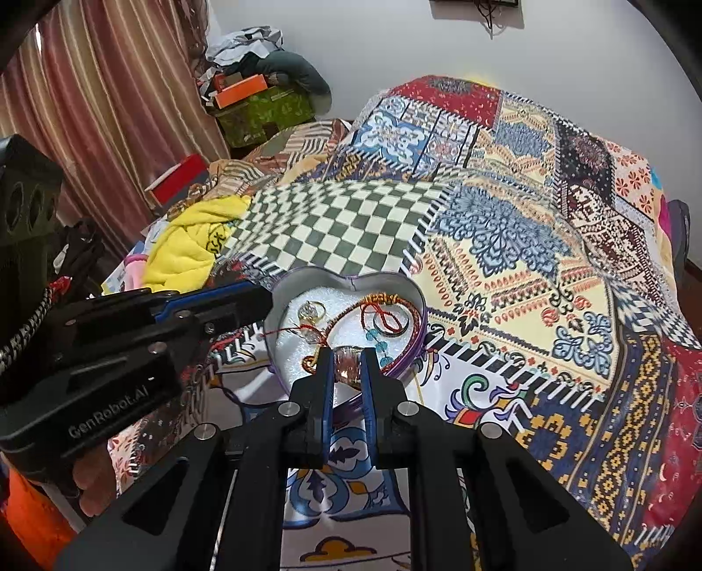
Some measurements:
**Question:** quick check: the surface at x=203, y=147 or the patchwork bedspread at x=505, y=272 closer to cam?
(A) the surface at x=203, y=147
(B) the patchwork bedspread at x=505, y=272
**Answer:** (B) the patchwork bedspread at x=505, y=272

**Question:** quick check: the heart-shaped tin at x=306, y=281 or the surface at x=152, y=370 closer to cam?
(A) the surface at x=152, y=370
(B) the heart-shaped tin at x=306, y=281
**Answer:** (A) the surface at x=152, y=370

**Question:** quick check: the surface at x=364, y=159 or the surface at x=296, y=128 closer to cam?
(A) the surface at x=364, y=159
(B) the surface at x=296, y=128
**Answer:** (A) the surface at x=364, y=159

